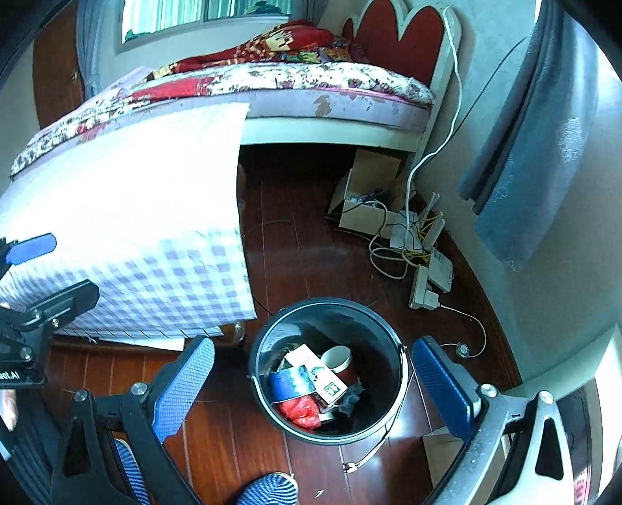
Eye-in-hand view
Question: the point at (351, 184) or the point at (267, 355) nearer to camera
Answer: point at (267, 355)

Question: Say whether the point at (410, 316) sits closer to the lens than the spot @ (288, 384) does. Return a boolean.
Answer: False

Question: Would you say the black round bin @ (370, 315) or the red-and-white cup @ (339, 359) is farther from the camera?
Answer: red-and-white cup

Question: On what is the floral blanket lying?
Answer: The floral blanket is lying on the bed.

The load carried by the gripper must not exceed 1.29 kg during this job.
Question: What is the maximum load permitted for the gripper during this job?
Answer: 1.29 kg

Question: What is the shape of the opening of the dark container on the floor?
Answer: The opening of the container is round.

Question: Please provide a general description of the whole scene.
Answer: The photo shows a bedroom with a dark reddish-brown floor and a bed with a red and white headboard. A dark bin containing assorted discarded items stands on the floor, and tangled cables and cardboard lie near the wall. Blue-padded gripper jaws are visible along the edges of the view.

